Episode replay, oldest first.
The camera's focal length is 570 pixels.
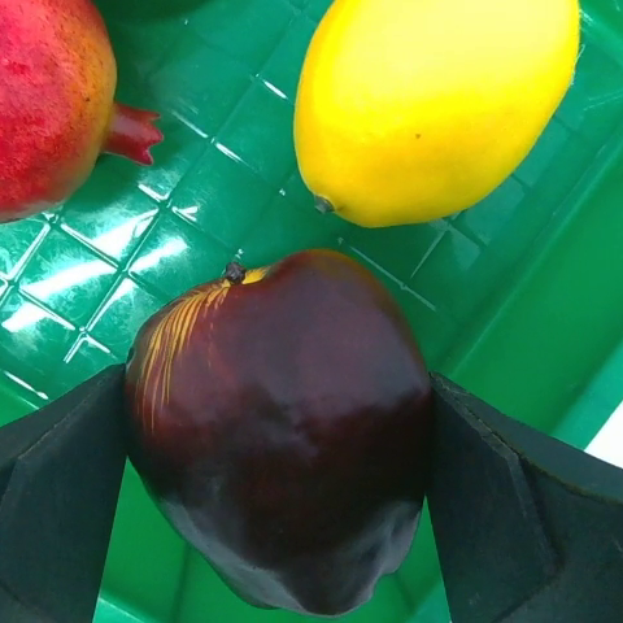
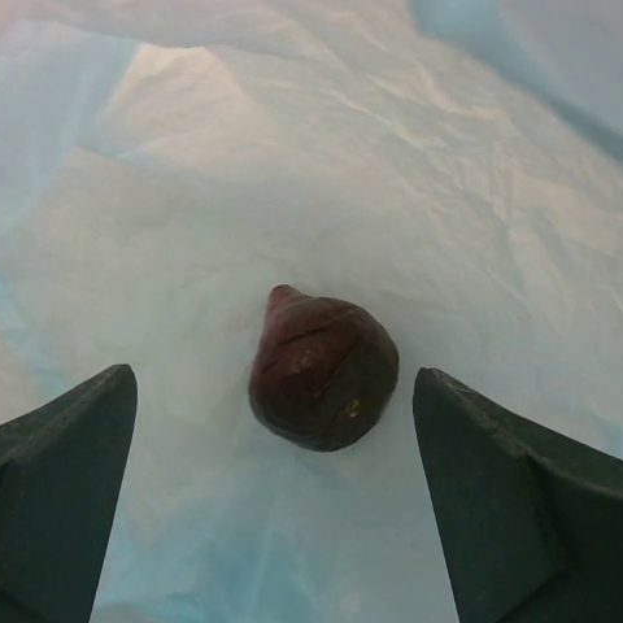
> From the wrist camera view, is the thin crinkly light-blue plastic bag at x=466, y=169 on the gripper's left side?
no
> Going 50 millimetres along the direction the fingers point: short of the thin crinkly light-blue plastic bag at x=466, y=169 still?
yes
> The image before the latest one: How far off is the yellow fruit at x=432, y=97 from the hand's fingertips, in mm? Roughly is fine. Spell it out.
seventy-nine millimetres
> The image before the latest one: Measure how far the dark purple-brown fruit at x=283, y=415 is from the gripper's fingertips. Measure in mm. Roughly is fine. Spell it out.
forty-three millimetres
